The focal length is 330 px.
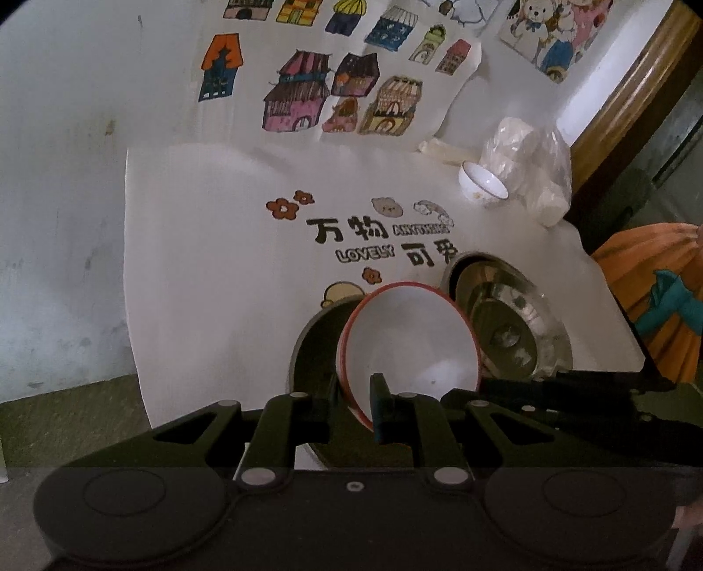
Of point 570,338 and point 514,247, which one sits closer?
point 570,338

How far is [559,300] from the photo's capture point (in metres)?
0.413

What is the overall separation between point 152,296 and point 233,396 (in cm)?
9.5

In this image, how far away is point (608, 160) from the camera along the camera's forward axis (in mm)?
505

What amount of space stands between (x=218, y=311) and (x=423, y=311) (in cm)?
14.1

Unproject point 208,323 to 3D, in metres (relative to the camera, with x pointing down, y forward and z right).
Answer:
(0.015, 0.212, -0.102)

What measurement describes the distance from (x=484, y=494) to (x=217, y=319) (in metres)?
0.208

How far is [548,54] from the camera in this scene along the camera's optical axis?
37.3 centimetres

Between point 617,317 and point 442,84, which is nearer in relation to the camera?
point 442,84

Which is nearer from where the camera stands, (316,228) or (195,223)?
(195,223)

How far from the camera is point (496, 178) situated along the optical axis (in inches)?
18.71

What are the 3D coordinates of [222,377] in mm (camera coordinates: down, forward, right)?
(48, 196, -85)

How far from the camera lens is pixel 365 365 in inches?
6.77

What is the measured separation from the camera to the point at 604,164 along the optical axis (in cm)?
51.3

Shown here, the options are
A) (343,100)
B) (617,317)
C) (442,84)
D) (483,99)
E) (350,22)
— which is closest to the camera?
(350,22)

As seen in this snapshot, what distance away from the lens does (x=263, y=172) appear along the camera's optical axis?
31.9 cm

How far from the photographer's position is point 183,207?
0.257 m

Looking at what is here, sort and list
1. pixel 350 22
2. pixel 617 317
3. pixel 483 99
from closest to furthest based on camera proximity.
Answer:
pixel 350 22, pixel 483 99, pixel 617 317

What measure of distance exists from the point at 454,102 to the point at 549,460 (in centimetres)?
52.1

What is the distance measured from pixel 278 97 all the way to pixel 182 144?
121mm

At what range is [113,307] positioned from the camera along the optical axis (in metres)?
0.458

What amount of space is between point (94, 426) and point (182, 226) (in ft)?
2.294

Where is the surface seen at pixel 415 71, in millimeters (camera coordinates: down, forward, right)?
(-307, 354, 80)
